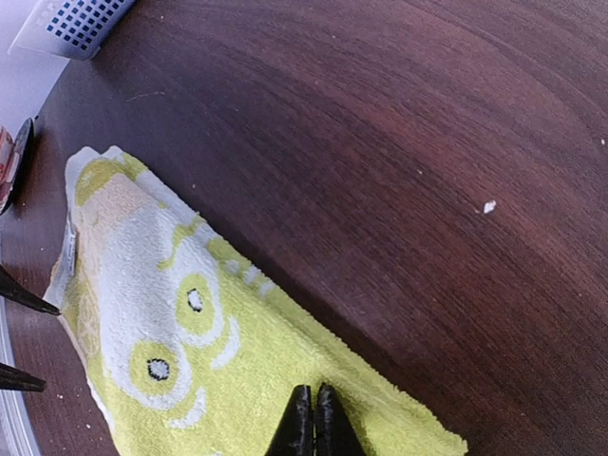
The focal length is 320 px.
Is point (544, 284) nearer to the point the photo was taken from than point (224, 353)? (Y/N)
Y

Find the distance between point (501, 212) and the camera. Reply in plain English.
In camera coordinates, point (501, 212) has a depth of 9.2 centimeters.

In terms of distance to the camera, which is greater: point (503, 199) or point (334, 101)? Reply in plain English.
Of point (503, 199) and point (334, 101), the more distant from the viewpoint is point (334, 101).

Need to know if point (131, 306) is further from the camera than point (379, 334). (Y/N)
Y

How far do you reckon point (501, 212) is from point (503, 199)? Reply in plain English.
The distance separating point (501, 212) and point (503, 199) is roughly 0.4 centimeters.

